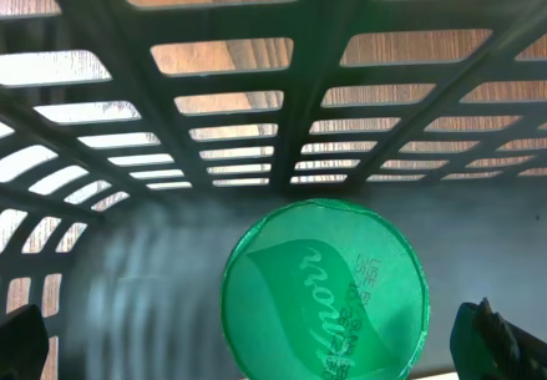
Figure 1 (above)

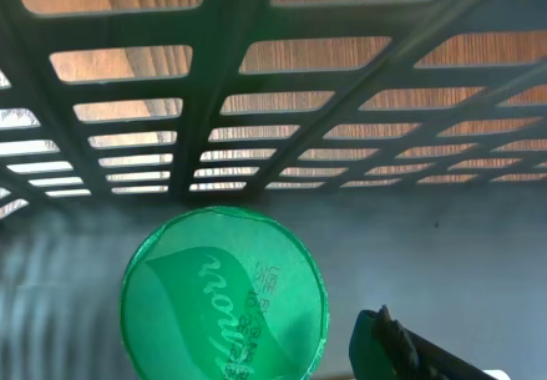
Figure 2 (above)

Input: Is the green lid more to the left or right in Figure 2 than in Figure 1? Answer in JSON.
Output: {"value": "left"}
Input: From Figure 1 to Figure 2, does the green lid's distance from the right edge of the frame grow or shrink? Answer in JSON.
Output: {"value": "grow"}
